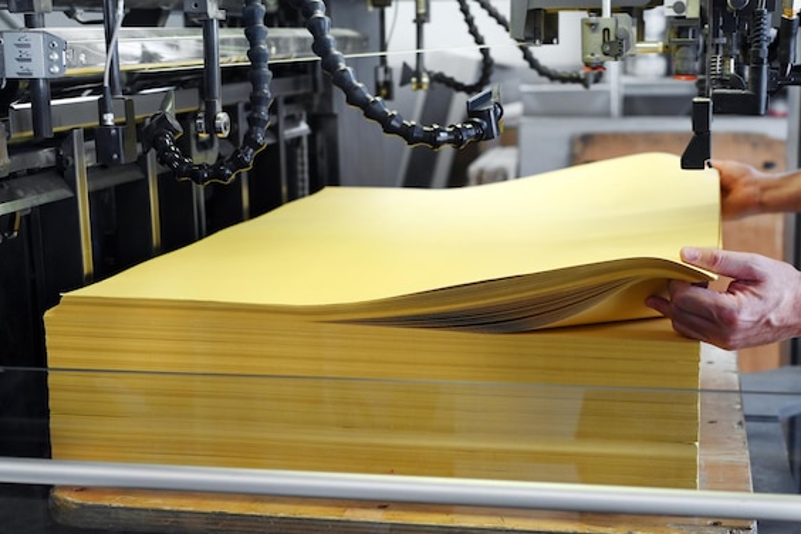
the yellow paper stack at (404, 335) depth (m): 2.02
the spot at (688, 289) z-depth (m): 2.03
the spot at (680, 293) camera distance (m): 2.03
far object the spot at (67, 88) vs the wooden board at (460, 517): spot at (67, 88)
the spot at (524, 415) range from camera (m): 1.92
